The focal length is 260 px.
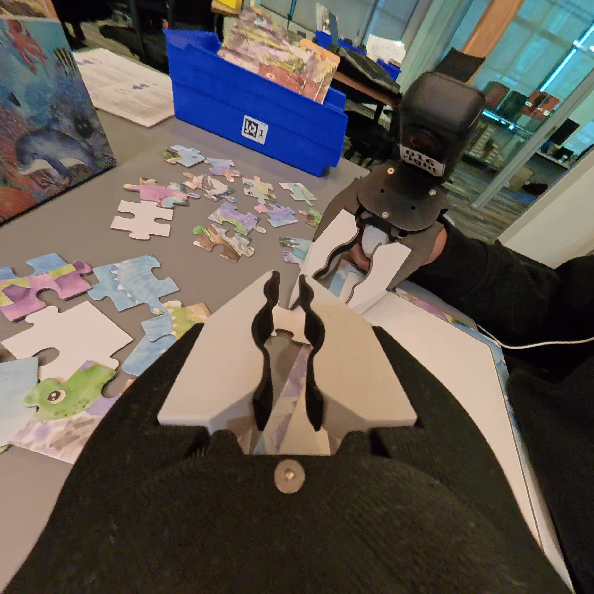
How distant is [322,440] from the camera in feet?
0.558

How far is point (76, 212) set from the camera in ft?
0.745

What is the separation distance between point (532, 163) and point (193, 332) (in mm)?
5805

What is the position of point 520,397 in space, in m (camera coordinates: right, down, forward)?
(0.208, 0.094, 0.244)

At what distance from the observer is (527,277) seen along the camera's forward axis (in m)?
0.318

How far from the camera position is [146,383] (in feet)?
0.235

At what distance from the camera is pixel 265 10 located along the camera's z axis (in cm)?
488.0

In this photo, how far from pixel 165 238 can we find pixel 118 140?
197 mm

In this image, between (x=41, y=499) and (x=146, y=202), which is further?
(x=146, y=202)

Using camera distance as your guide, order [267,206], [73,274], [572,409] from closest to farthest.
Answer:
1. [73,274]
2. [572,409]
3. [267,206]

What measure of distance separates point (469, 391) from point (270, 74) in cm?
62.1

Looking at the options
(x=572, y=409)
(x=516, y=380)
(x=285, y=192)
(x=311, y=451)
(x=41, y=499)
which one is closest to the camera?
(x=41, y=499)

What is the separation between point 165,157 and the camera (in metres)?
0.338

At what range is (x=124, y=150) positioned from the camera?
1.042ft

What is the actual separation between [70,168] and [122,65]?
17.60 inches

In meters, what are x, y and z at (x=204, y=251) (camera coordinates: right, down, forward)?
(-0.091, -0.044, 0.251)

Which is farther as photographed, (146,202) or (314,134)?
(314,134)

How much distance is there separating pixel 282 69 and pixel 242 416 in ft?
2.157

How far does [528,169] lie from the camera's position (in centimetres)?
412.4

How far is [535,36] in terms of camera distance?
13.537 ft

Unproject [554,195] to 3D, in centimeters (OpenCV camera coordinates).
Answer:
(229.6, -91.0, 235.8)

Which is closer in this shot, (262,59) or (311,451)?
(311,451)

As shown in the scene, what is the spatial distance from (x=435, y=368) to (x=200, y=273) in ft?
0.781
